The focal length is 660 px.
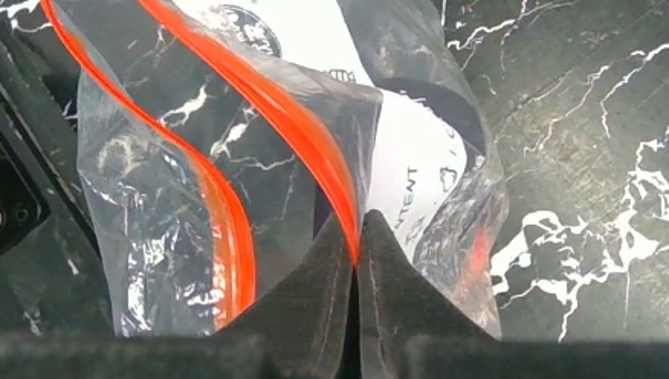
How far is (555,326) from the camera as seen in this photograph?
1.244ft

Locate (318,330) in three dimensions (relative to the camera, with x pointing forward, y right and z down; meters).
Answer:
(0.085, -0.002, 0.018)

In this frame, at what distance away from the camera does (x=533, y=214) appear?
38.1 centimetres

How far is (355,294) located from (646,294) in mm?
318

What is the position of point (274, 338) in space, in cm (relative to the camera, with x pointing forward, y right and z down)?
(8.3, -0.7, 1.8)

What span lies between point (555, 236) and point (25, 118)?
0.357m

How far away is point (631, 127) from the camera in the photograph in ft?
1.210

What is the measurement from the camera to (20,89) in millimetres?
461

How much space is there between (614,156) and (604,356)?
0.369 meters

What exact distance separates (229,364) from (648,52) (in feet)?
1.277

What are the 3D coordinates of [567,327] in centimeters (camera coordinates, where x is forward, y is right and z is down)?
(37.8, 13.3, 7.9)

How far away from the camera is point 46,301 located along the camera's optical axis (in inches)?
17.85

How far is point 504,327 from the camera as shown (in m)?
0.386

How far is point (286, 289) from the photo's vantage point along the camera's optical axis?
0.100 meters

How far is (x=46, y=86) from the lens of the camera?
1.494ft

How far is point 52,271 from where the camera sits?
1.488 ft

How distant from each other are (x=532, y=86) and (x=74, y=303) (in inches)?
12.79
